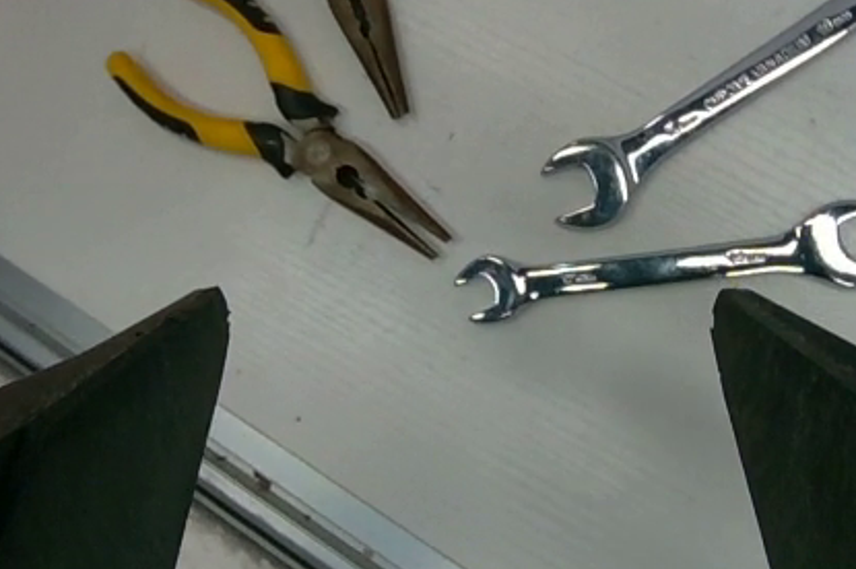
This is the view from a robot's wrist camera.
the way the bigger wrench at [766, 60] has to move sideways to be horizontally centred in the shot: left.
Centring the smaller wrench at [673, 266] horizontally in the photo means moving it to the left.
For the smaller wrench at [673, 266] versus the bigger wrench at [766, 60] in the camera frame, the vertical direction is down.
